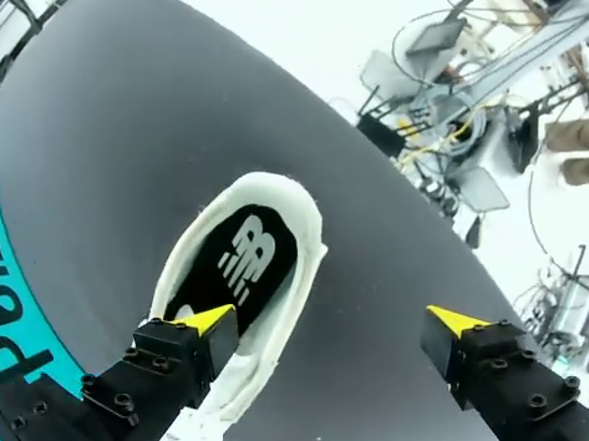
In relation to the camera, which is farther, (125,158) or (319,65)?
(319,65)

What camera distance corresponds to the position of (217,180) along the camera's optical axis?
22.4cm

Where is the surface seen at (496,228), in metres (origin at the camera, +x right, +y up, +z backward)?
(1.036, -0.052, -1.071)

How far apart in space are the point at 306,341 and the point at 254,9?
4.937 ft

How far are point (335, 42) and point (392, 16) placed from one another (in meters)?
0.50

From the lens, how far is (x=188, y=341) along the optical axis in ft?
0.23

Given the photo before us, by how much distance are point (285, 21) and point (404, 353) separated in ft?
4.69

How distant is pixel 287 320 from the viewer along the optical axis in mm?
143

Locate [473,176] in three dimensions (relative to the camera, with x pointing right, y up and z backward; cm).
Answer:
(65.9, 16.3, -80.0)

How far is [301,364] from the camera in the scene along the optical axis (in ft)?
0.71

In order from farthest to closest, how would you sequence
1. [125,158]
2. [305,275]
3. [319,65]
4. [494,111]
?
1. [319,65]
2. [494,111]
3. [125,158]
4. [305,275]

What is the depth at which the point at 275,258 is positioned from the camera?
6.84 inches

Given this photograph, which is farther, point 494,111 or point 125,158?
point 494,111

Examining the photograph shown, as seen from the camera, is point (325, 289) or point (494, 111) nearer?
point (325, 289)

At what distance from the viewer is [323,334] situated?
0.719ft

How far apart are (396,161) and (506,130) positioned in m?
0.50

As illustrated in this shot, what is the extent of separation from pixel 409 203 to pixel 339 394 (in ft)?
0.66

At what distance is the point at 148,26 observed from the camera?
23.4 centimetres

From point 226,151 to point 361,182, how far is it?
0.13m

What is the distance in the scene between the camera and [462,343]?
0.221 feet

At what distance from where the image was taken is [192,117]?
227 mm

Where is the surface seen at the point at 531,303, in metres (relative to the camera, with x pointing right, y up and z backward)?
(1.411, -0.538, -1.057)

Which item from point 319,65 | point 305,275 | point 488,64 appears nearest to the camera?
point 305,275
